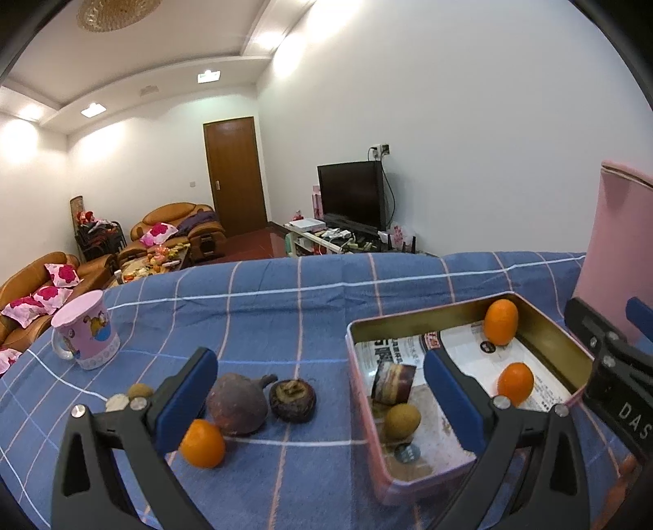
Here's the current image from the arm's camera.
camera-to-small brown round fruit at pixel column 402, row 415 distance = 5.8 in
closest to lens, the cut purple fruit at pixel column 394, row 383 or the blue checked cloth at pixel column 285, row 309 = the cut purple fruit
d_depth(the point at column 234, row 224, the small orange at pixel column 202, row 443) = 158.3 in
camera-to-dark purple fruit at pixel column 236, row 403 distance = 6.1 in
